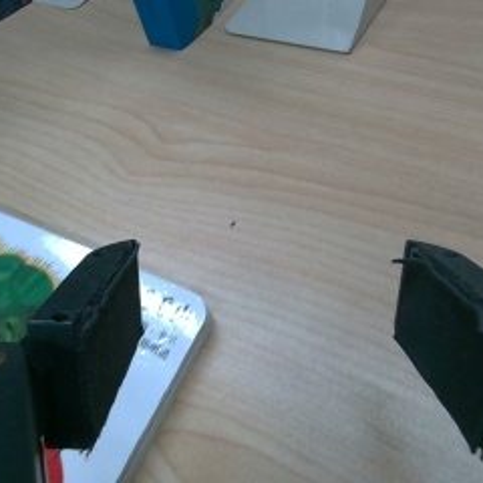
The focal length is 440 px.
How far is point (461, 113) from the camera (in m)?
0.200
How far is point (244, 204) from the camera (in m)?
0.195
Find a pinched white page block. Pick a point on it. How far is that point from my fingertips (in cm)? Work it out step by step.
Where the fingertips would meet: at (267, 266), depth ≈ 11.2 cm
Pinched white page block: at (320, 25), depth ≈ 25.5 cm
Ahead = object depth − fingertip depth = 25.5 − 11.2 = 14.3 cm
Right of the fingertips ≈ 4.3 cm
Down from the fingertips ≈ -13.3 cm
Straight-line distance = √(ahead² + right² + down²) = √(14.3² + 4.3² + (-13.3)²) = 20.0 cm
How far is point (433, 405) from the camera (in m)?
0.137
